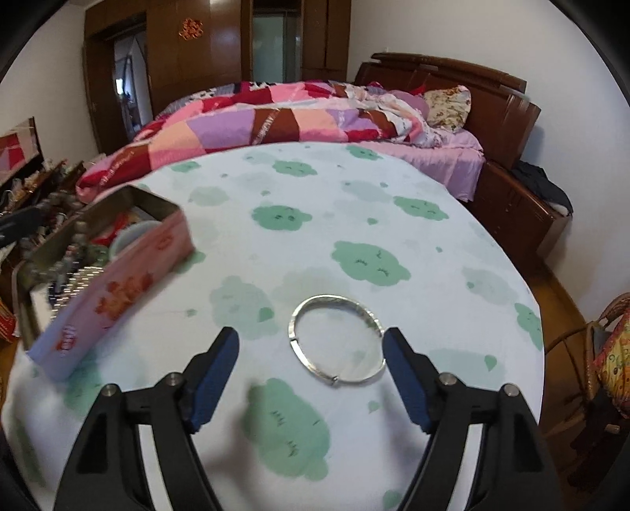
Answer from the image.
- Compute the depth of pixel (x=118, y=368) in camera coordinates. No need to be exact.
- 5 in
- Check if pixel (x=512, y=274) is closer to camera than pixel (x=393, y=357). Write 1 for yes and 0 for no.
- 0
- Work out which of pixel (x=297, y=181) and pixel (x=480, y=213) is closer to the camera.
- pixel (x=297, y=181)
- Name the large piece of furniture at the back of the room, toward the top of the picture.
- It is a bed with a dark wooden headboard.
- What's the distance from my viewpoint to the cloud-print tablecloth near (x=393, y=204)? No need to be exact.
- 10 in
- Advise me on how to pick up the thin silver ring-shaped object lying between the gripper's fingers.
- Grip its rim gently from opposite sides and lift slowly, so the thin metal doesn't bend.
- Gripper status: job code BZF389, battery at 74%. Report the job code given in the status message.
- BZF389
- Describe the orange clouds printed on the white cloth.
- The clouds printed on the white cloth are green, not orange.
